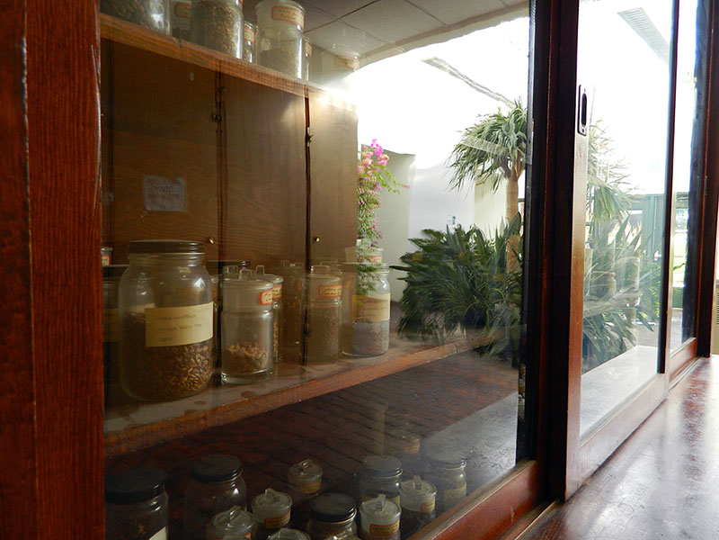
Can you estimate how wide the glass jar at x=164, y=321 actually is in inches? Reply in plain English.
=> roughly 4.7 inches
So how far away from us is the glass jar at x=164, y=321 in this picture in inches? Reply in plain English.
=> Roughly 34.4 inches from the viewpoint.
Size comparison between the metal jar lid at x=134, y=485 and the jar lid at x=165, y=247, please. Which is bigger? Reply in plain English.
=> Going with the jar lid.
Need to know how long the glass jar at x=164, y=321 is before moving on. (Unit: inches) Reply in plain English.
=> About 8.2 inches, I think.
